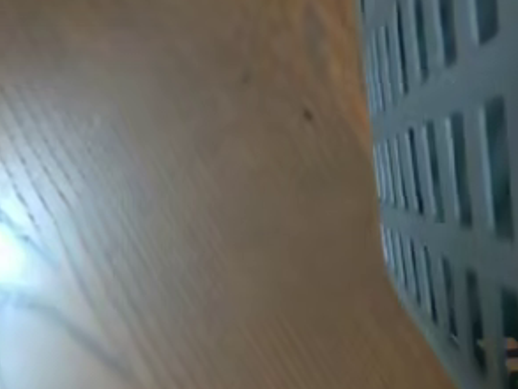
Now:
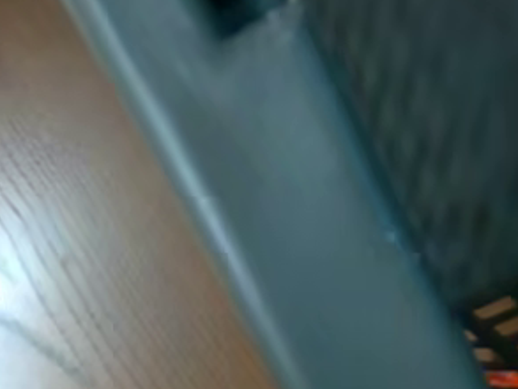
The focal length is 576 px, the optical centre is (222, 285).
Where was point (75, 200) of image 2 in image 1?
[124, 190]
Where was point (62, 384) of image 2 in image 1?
[99, 374]
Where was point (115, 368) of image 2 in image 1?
[154, 362]
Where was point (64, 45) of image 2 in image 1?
[124, 31]
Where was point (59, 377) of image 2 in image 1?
[95, 367]
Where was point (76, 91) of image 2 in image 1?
[134, 79]
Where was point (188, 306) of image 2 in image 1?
[231, 304]
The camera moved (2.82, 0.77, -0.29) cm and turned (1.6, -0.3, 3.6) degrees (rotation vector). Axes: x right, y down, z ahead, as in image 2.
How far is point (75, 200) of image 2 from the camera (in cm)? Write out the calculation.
Match in image 1: (124, 190)
Lens distortion: small
Without the rotation = (124, 190) rotated by (-1.6, 0.3, -3.6) degrees = (122, 213)
Parallax in x = 122 - 75 = 47 px
Pixels from centre = 122 - 222 = -100 px
Depth = (focal length * move right - pixels from centre * move ahead) / parallax = (576 * 2.82 - (-100) * (-0.29)) / 47 = (1624.32 - 29) / 47 = 1595.32 / 47 = 33.9 cm
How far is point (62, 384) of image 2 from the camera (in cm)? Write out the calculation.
Match in image 1: (99, 374)
Lens distortion: small
Without the rotation = (99, 374) rotated by (-1.6, 0.3, -3.6) degrees = (108, 398)
Parallax in x = 108 - 62 = 46 px
Pixels from centre = 108 - 222 = -114 px
Depth = (focal length * move right - pixels from centre * move ahead) / parallax = (576 * 2.82 - (-114) * (-0.29)) / 46 = (1624.32 - 33.06) / 46 = 1591.26 / 46 = 34.6 cm
